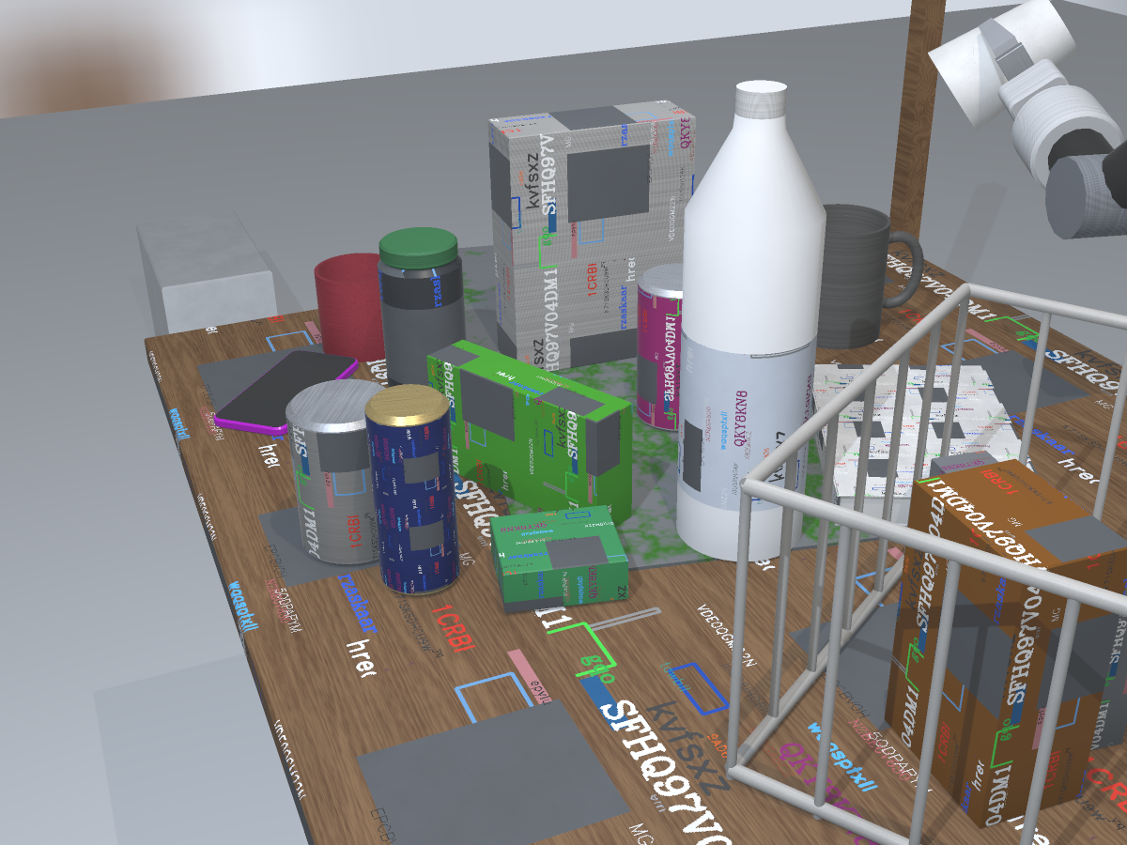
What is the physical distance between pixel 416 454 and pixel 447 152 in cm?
382.8

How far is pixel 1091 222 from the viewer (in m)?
0.96

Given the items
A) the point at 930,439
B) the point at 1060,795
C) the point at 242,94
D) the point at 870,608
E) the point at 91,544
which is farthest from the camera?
the point at 242,94

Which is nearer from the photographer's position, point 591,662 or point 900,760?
point 900,760

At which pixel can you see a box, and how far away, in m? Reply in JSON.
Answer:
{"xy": [534, 432], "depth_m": 0.934}

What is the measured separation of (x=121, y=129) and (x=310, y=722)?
14.814ft

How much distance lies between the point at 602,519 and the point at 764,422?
129 mm

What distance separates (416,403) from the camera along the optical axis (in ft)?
2.73

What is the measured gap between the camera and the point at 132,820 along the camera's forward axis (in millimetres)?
1802

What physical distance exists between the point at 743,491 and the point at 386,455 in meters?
0.27

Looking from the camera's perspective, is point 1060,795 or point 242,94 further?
point 242,94

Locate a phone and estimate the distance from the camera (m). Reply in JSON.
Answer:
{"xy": [279, 389], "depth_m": 1.135}

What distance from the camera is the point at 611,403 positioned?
0.91 m

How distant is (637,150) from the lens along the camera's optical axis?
3.616ft

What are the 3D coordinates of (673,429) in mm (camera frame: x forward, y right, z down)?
(1061, 88, 6)

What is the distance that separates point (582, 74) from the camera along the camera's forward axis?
5.46 metres

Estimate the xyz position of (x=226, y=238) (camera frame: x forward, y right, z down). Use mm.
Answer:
(2968, -750, -409)

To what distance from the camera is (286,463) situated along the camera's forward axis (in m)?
1.04

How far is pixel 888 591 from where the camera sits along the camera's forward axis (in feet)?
2.84
